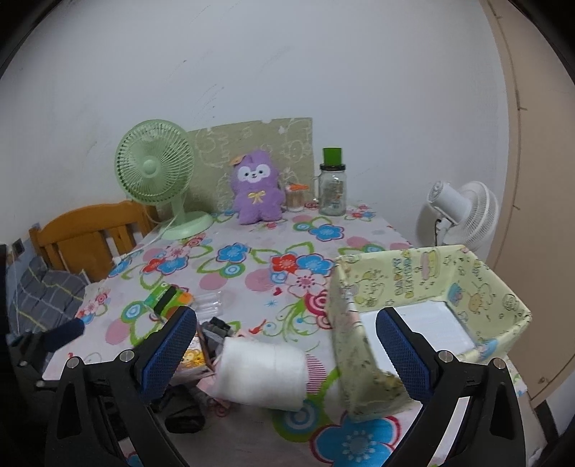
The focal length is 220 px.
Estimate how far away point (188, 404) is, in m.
0.15
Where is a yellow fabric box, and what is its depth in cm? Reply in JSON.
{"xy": [467, 273], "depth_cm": 21.5}
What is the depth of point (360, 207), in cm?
65.1
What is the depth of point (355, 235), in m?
0.49
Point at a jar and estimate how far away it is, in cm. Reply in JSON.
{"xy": [332, 190], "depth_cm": 56.6}
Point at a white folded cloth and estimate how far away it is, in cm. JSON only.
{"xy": [261, 374], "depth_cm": 18.4}
